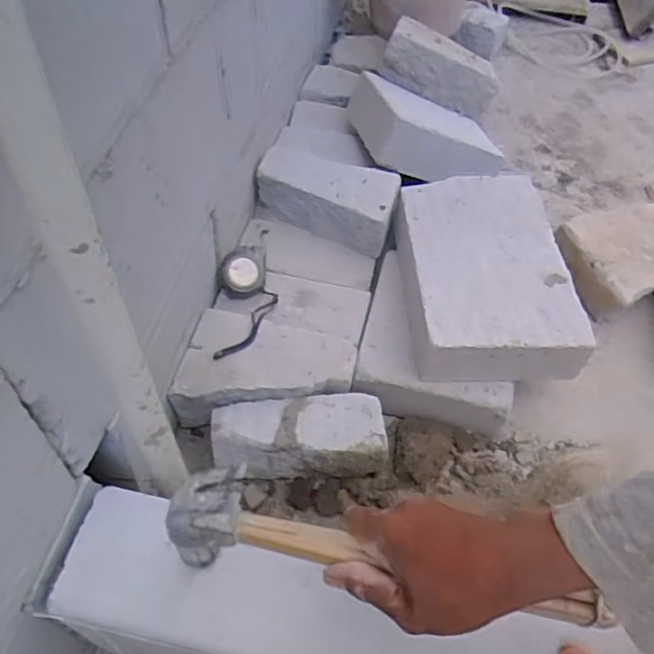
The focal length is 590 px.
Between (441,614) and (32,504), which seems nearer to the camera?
(441,614)

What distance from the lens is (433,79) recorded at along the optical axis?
97.9 cm

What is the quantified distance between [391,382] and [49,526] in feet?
1.346

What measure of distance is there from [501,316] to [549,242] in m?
0.167

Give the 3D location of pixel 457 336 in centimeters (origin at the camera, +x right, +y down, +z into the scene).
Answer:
(15.1, 1.1, 67.4)

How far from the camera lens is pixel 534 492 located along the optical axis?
727 millimetres

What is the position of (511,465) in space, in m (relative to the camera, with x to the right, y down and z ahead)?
(0.235, 0.176, 0.748)

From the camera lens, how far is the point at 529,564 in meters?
0.329

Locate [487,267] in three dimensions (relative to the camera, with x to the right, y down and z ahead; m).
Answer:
(0.207, -0.077, 0.754)

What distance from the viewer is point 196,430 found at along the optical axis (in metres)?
0.758

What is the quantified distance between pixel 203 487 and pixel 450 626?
0.560ft

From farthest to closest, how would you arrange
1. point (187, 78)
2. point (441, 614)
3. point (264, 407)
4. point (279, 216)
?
point (279, 216) > point (264, 407) > point (187, 78) > point (441, 614)

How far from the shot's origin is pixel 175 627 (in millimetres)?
427

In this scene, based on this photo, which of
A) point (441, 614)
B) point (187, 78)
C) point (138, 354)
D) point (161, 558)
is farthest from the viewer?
point (187, 78)

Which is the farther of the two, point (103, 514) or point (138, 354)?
point (103, 514)

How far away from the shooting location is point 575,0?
156.1cm

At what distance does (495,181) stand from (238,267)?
1.323 ft

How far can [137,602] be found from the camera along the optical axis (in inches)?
17.04

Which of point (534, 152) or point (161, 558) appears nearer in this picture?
point (161, 558)

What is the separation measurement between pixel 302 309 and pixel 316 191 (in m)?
0.179

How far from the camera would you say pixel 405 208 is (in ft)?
2.664

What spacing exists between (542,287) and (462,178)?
228 mm

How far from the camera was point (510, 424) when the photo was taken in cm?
78.2
